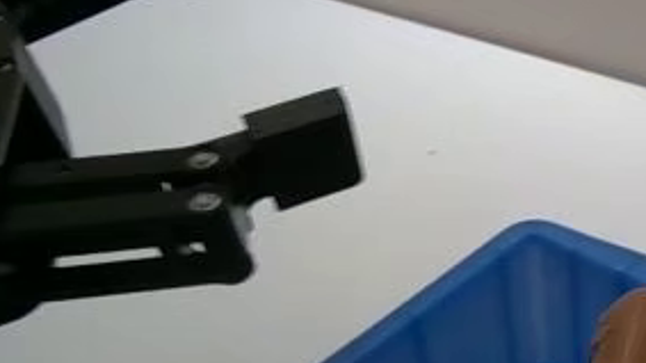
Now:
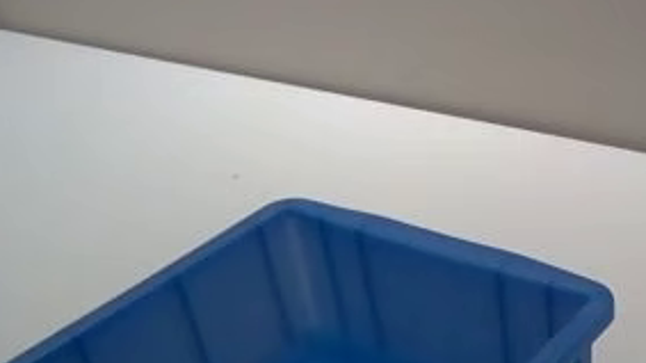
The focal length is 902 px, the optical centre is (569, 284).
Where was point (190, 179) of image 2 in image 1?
[384, 150]
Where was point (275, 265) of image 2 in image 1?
[511, 298]
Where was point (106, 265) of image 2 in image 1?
[300, 252]
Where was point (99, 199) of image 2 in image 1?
hidden
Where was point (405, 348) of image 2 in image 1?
out of view
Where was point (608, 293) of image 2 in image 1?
out of view
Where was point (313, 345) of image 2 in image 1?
out of view
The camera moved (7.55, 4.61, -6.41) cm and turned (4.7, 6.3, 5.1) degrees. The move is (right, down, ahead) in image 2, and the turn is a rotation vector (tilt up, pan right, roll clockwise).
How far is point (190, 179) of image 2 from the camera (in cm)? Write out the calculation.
In image 1: (384, 150)
Lens distortion: small
Without the rotation = (384, 150) rotated by (-4.7, -6.3, -5.1) degrees = (272, 244)
Disparity in x = 272 − 190 = 82 px
Pixels from centre = 272 − 569 = -297 px
Depth = (focal length × move right − pixels from centre × move ahead) / disparity = (902 × 7.55 − (-297) × (-6.41)) / 82 = (6810.1 − 1903.77) / 82 = 4906.33 / 82 = 59.8 cm
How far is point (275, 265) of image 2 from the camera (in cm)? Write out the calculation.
In image 1: (511, 298)
Lens distortion: small
Without the rotation = (511, 298) rotated by (-4.7, -6.3, -5.1) degrees = (415, 383)
Disparity in x = 415 − 275 = 140 px
Pixels from centre = 415 − 569 = -154 px
Depth = (focal length × move right − pixels from centre × move ahead) / disparity = (902 × 7.55 − (-154) × (-6.41)) / 140 = (6810.1 − 987.14) / 140 = 5822.96 / 140 = 41.6 cm
